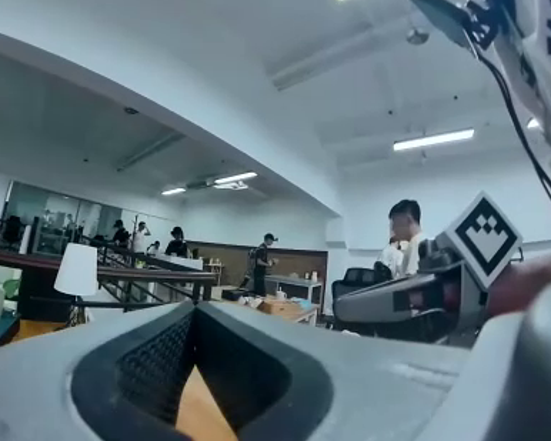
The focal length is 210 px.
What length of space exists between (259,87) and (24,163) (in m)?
5.36

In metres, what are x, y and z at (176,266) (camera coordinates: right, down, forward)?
(-0.925, 0.464, 1.918)

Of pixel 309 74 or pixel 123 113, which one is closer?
pixel 309 74

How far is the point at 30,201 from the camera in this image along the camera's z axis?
2967 millimetres

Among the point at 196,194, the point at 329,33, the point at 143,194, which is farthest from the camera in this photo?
the point at 196,194

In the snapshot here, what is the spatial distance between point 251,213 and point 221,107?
400.2cm

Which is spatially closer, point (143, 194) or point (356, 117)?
point (356, 117)

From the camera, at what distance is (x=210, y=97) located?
167.6cm

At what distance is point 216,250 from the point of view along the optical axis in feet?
19.67

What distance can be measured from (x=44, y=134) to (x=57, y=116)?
1.11 m

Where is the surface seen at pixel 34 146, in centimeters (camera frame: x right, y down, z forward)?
(-532.7, -166.2, 271.2)

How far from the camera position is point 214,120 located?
1692 millimetres

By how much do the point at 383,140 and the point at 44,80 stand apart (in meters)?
5.88

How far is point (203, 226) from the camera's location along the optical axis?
235.94 inches

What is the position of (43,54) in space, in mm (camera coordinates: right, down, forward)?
(-1207, -949, 523)

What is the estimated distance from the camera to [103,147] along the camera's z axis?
383.3cm

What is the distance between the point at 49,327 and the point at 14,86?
4285 millimetres

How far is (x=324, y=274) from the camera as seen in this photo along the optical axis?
4.94m

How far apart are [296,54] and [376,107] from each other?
1.61 m

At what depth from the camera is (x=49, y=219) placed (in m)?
3.39

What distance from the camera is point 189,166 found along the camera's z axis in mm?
5244

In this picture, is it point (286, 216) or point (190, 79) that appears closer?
point (190, 79)

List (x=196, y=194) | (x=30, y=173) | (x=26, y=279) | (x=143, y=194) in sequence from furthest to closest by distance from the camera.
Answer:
(x=196, y=194), (x=143, y=194), (x=30, y=173), (x=26, y=279)
